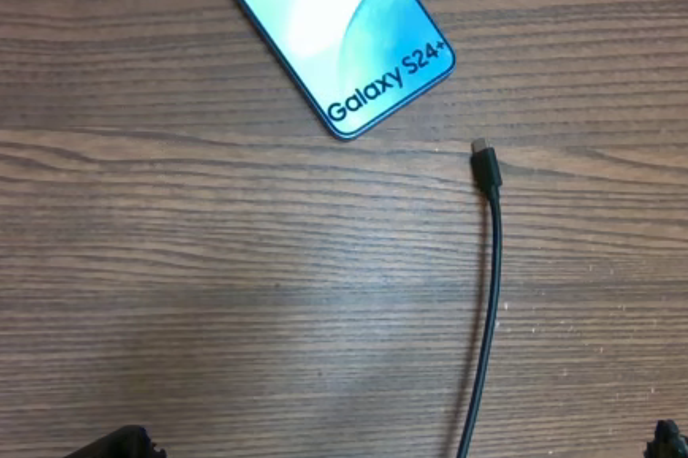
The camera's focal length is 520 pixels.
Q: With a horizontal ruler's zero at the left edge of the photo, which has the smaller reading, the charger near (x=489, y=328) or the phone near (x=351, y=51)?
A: The phone
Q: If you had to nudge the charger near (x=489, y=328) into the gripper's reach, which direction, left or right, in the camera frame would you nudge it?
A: Left
